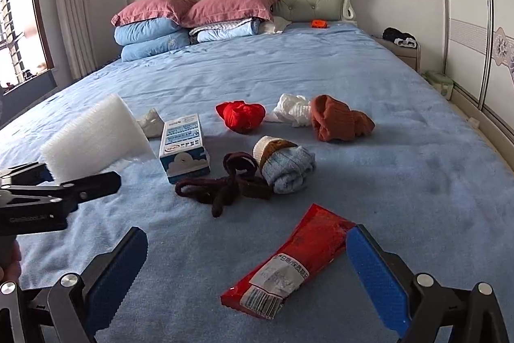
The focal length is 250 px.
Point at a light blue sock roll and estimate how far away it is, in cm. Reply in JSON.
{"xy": [283, 163], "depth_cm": 22.2}
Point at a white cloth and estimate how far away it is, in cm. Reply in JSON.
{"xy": [293, 108], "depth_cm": 33.5}
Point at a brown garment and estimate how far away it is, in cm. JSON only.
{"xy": [339, 119], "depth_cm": 28.9}
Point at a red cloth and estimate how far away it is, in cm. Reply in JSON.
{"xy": [239, 114], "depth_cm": 31.9}
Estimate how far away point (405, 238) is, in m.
0.166
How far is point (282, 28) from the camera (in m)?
1.499
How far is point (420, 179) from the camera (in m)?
0.221
